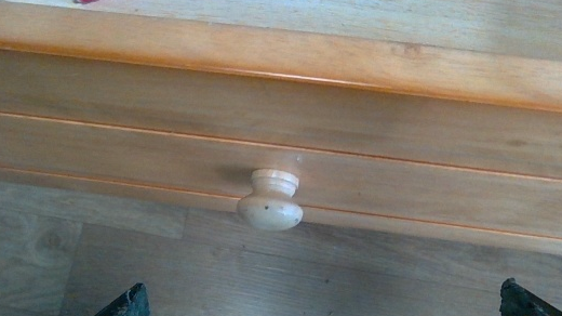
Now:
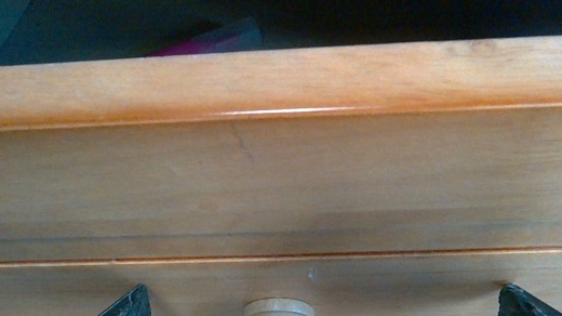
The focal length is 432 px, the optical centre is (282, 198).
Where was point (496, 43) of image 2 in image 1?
moved
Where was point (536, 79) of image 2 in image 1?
moved
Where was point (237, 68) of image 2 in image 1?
moved
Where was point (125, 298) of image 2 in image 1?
on the gripper
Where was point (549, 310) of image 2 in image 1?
on the gripper
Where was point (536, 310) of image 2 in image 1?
on the gripper
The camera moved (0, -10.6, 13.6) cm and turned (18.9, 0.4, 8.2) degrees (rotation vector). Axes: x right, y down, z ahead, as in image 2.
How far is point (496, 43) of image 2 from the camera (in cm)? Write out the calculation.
Same point in image 1: it moved, so can't triangulate
Depth ~ 6.1 cm
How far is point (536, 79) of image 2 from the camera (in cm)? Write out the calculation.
Same point in image 1: it moved, so can't triangulate
Depth ~ 5.7 cm
